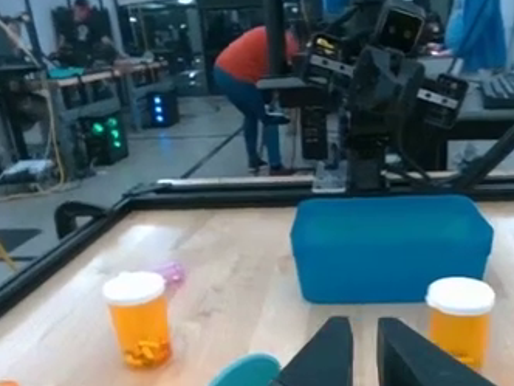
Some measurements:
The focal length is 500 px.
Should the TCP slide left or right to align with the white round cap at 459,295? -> Right.
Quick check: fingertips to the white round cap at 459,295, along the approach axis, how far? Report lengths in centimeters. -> Approx. 21.6 cm.
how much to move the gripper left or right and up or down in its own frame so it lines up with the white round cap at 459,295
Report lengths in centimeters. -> Right: 8.4 cm; down: 8.8 cm.
